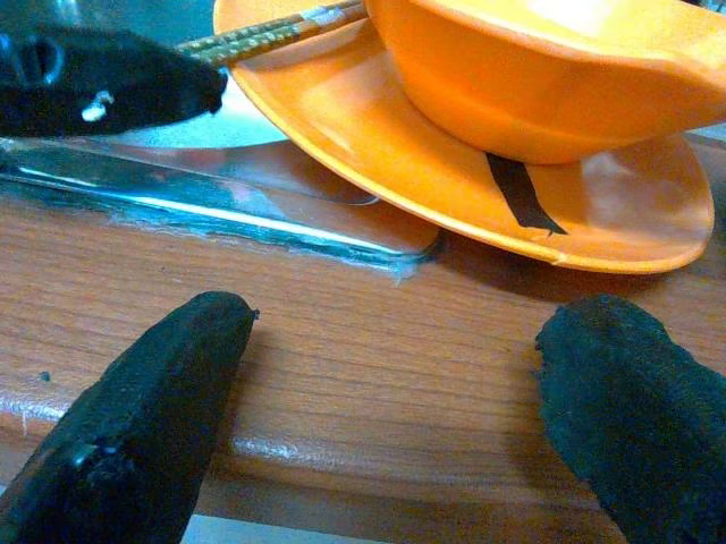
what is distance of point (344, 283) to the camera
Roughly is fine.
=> 13 centimeters.
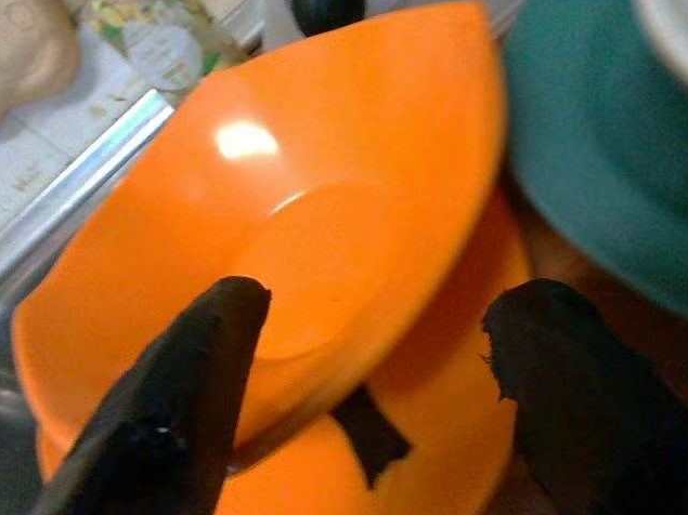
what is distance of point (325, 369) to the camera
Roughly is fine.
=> 9 centimeters.
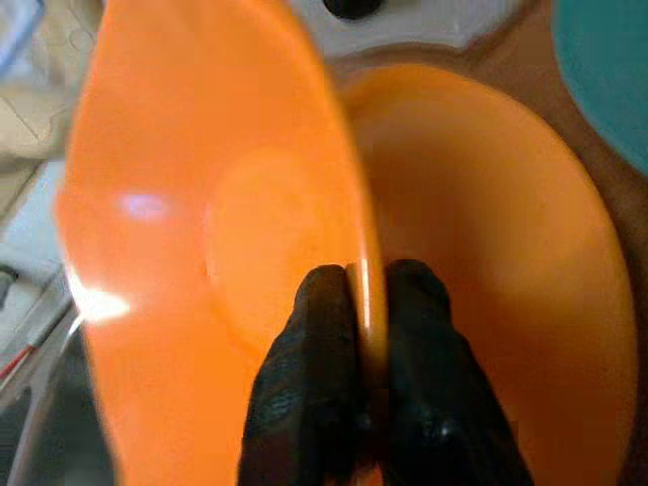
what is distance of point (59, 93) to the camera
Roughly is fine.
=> 43 centimeters.
